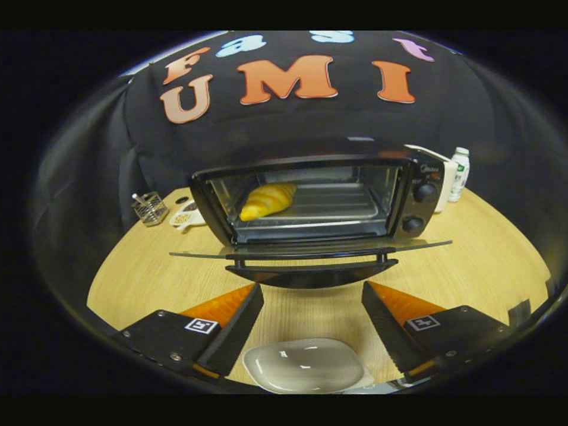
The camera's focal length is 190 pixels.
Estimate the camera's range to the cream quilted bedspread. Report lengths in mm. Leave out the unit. not visible
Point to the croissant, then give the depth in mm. (267,200), 341 mm
